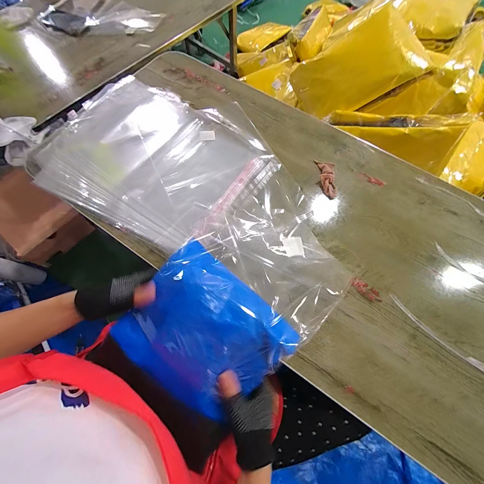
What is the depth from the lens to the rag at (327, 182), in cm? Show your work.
Opposite edges: (323, 162), (332, 199)
Real size parallel to the image plane ≈ 9.5 cm
Size in pixels = sqrt((332 - 323)^2 + (199 - 162)^2) = 38 px
Focal length ≈ 220 px
Depth = focal length * real size / size in pixels = 220 * 9.5 / 38 = 55.0 cm
